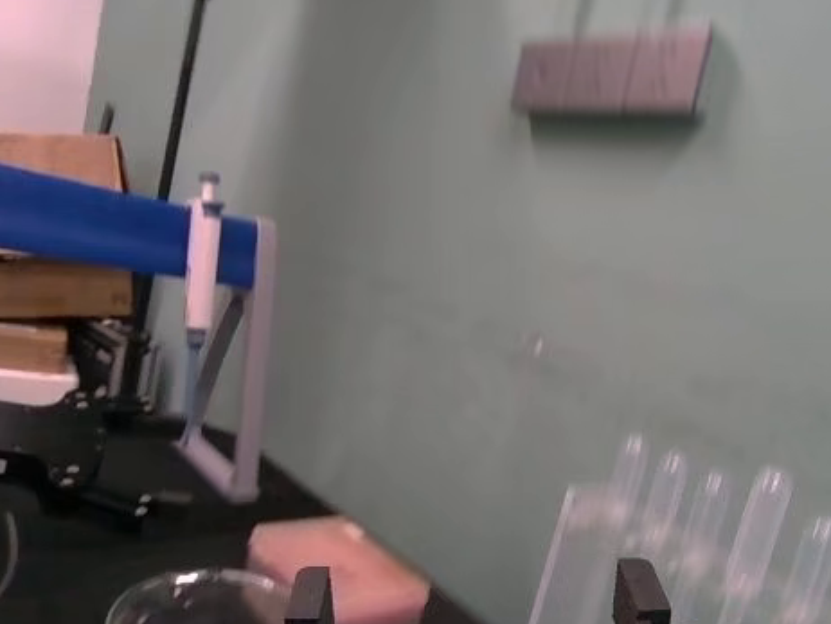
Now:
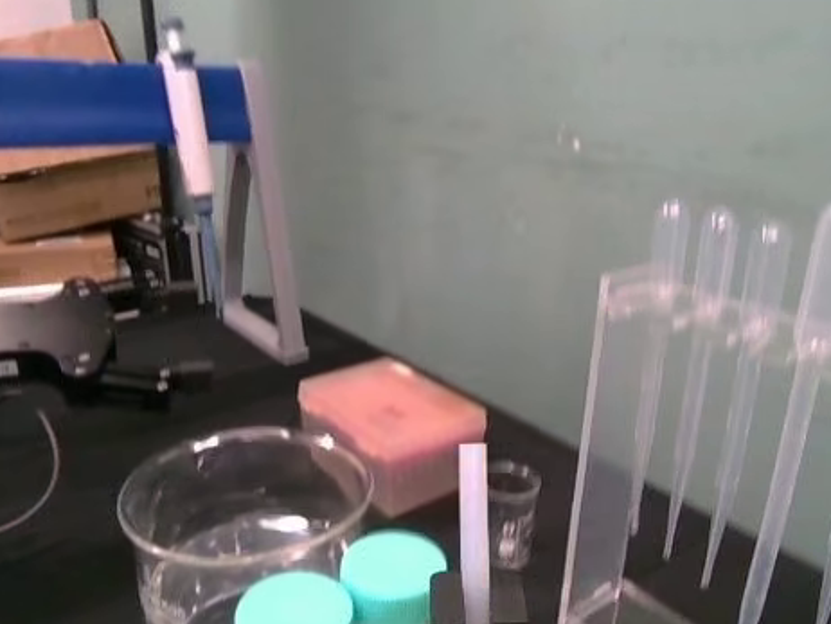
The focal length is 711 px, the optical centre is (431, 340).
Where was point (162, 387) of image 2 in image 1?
[140, 512]
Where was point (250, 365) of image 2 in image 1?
[200, 498]
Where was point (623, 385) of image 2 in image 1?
[571, 589]
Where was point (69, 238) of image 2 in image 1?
[23, 326]
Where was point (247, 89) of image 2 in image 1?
[259, 242]
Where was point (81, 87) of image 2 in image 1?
[116, 214]
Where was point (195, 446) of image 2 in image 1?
[177, 579]
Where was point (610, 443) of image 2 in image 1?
out of view
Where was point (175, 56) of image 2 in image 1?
[205, 205]
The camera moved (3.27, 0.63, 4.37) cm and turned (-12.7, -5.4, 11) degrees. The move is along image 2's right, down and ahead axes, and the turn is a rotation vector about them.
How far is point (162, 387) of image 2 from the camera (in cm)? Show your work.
Same point in image 1: (140, 512)
Lens distortion: small
Corrected for the turn = (140, 512) rotated by (12.7, 5.4, -11) degrees = (245, 392)
Parallax in x = 245 - 162 = 83 px
Pixels from centre = 245 - 431 = -186 px
Depth = (focal length × move right - pixels from centre × move ahead) / parallax = (711 × 3.27 - (-186) × 4.37) / 83 = (2324.97 - (-812.82)) / 83 = 3137.79 / 83 = 37.8 cm
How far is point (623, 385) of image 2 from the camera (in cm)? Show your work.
Same point in image 1: (571, 589)
Lens distortion: small
Corrected for the turn = (571, 589) rotated by (12.7, 5.4, -11) degrees = (663, 391)
Parallax in x = 663 - 623 = 40 px
Pixels from centre = 663 - 431 = 232 px
Depth = (focal length × move right - pixels from centre × move ahead) / parallax = (711 × 3.27 - 232 × 4.37) / 40 = (2324.97 - 1013.84) / 40 = 1311.13 / 40 = 32.8 cm
